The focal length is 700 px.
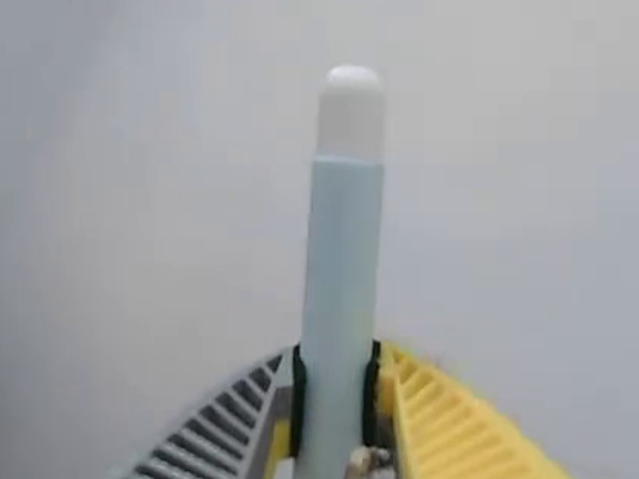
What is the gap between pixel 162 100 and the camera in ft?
4.29

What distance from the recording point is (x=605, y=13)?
28.85 inches

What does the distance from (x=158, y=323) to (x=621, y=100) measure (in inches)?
30.27

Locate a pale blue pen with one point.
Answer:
(346,235)

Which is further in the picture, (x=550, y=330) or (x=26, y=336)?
(x=26, y=336)

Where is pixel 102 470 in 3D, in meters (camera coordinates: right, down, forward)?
(-0.335, 0.355, 1.136)

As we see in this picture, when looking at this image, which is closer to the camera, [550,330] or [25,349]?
[550,330]

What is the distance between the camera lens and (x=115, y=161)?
136.2cm

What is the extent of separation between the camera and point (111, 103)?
1.43 m

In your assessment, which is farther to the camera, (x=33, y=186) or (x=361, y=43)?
(x=33, y=186)

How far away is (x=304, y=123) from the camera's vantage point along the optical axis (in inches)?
40.53

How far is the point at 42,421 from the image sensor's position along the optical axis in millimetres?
1290

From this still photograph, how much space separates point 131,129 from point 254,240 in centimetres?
46.1

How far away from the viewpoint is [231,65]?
1.19 metres

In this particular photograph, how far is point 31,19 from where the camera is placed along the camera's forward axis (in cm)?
156.3

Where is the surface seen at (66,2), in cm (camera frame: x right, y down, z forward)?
(-57.1, -53.8, 158.1)

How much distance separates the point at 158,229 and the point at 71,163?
15.16 inches

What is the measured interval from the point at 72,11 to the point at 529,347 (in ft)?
4.35
